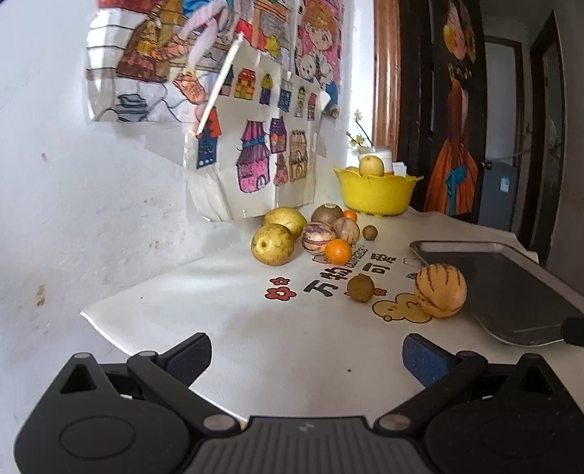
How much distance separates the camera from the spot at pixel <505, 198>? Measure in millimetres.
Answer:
1711 mm.
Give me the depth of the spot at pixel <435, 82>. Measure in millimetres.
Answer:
951 mm.
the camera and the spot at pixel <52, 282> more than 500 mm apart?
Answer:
No.
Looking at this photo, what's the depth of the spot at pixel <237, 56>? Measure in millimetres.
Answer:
352 mm.
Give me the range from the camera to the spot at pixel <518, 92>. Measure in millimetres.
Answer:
1794 mm.
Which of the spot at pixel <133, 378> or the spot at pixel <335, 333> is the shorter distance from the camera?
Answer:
The spot at pixel <133, 378>.
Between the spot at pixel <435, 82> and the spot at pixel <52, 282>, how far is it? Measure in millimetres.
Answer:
1247 mm.
